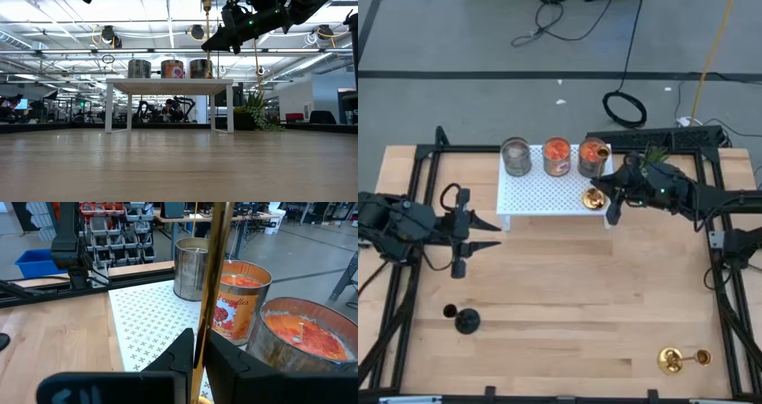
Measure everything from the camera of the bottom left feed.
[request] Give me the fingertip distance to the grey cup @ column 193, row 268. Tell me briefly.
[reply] It's 7.4 in.
